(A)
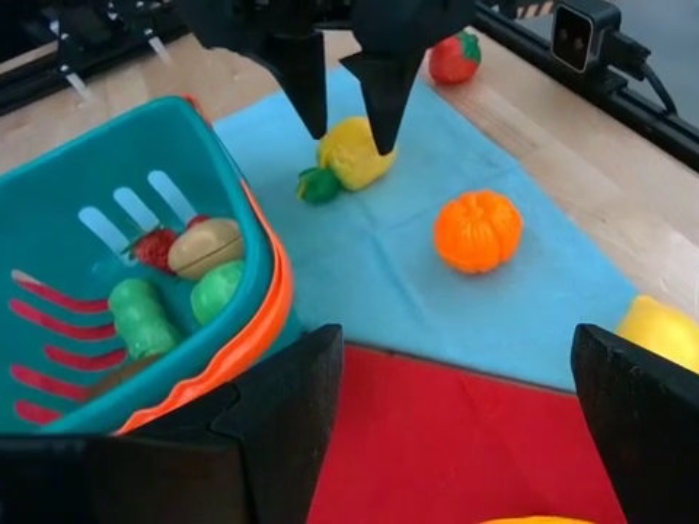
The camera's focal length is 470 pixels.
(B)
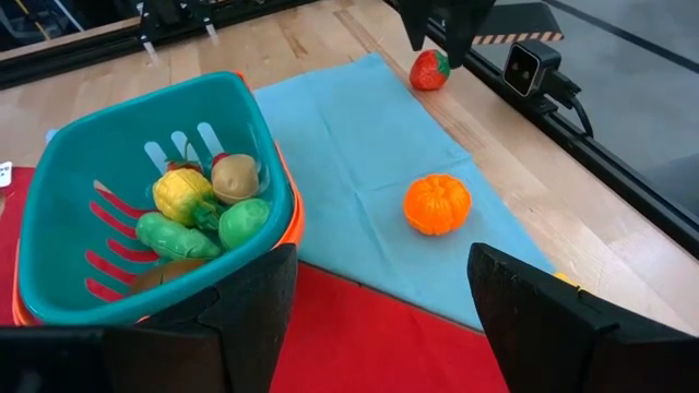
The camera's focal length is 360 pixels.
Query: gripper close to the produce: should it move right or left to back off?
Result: right
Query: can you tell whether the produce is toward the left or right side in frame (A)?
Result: right
